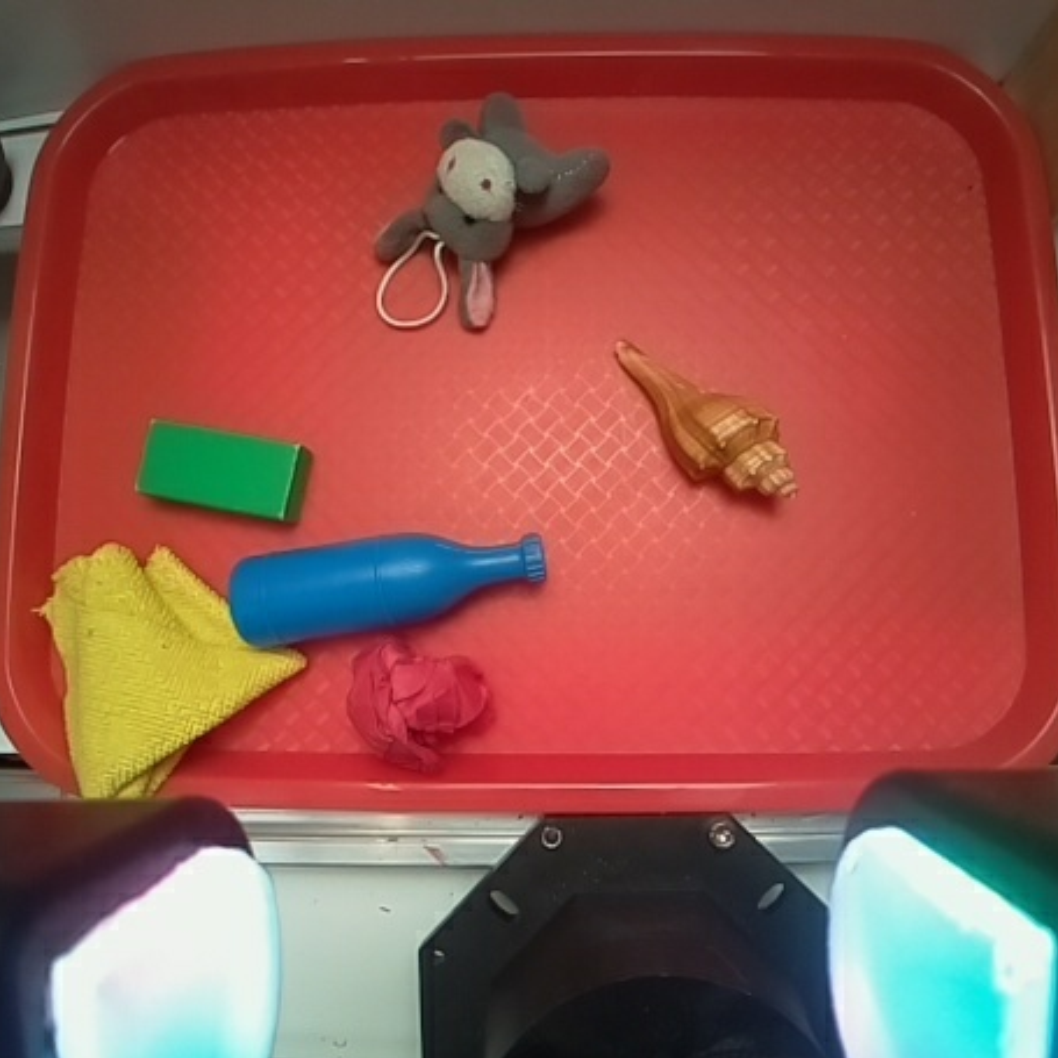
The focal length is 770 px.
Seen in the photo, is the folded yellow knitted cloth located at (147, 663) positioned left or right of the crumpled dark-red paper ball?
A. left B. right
A
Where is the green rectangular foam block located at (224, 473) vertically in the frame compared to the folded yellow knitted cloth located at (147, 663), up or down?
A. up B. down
A
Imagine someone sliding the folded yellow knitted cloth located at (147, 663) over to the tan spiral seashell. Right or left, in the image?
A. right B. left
A
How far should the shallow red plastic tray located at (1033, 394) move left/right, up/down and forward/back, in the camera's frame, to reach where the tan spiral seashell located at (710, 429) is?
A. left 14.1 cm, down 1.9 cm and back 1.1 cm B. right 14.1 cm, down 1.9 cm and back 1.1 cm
A
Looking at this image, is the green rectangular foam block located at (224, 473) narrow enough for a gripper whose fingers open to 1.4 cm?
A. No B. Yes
A
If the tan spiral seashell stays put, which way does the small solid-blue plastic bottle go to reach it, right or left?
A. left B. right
B
